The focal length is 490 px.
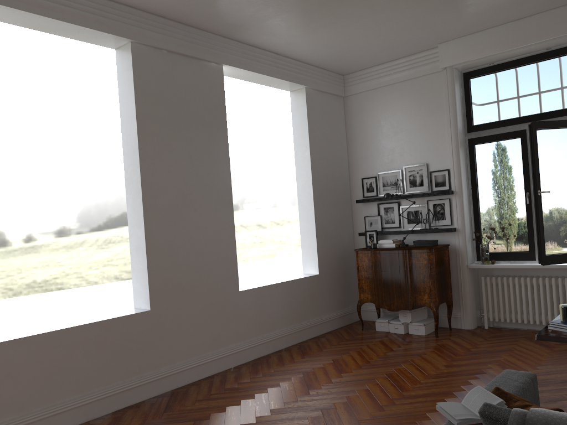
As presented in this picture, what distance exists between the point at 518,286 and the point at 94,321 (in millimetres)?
5260

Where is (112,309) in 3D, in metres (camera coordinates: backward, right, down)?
(-13.89, -4.83, 2.43)

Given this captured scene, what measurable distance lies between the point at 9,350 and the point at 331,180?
501 centimetres

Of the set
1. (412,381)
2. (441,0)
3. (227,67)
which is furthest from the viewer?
(227,67)

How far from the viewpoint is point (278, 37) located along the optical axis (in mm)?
6157

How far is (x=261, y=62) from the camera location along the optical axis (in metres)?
6.49

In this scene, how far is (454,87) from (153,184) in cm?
437

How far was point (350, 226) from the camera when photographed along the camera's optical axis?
797cm

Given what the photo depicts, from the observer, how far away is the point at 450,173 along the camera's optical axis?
6.90 meters

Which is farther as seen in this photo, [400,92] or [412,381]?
[400,92]

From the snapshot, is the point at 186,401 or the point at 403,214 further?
the point at 403,214

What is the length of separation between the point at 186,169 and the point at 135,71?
1144 millimetres

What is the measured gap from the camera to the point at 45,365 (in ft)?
13.9

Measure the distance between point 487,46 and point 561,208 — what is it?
2.28 m

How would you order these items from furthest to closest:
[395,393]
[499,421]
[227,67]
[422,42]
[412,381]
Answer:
[422,42] → [227,67] → [412,381] → [395,393] → [499,421]

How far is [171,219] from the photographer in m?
5.32

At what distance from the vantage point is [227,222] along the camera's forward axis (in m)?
5.93

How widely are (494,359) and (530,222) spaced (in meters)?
2.12

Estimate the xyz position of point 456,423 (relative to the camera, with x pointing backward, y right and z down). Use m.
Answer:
(-2.32, 0.82, 0.95)

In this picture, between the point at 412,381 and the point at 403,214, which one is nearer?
the point at 412,381

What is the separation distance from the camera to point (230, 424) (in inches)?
164

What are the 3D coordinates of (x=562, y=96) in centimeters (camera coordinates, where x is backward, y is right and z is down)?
(-623, 354, -161)

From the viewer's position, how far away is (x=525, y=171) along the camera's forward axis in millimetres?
6528
